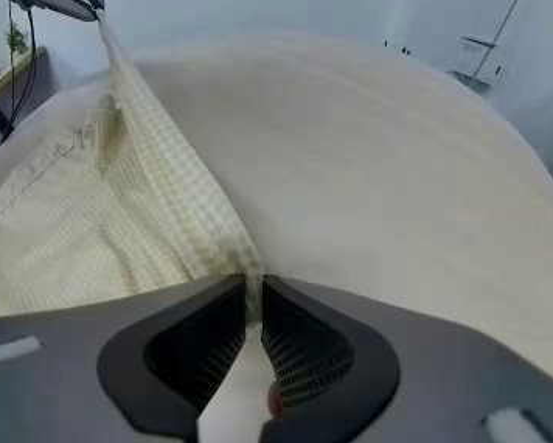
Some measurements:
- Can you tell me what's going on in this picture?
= A gripper is pinching part of a pale yellow checked cloth that lies on a light-coloured surface, with another part of the cloth pulled up towards the top of the view.
- Along the viewing direction, how far away is the point at pixel <97, 201> in centimetres? Digits only.
= 22.0
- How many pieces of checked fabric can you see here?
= Just one.
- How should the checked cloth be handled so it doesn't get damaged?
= Grip gently and avoid overstretching it.
- How much distance separates the camera from the point at <446, 176> in centimetres? Digits only.
= 25.9
- How much distance separates the camera from the point at <281, 140> in centimetres? Digits only.
= 27.8
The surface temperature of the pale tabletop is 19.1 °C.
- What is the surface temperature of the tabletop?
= The tabletop's surface temperature is 19.1 °C.
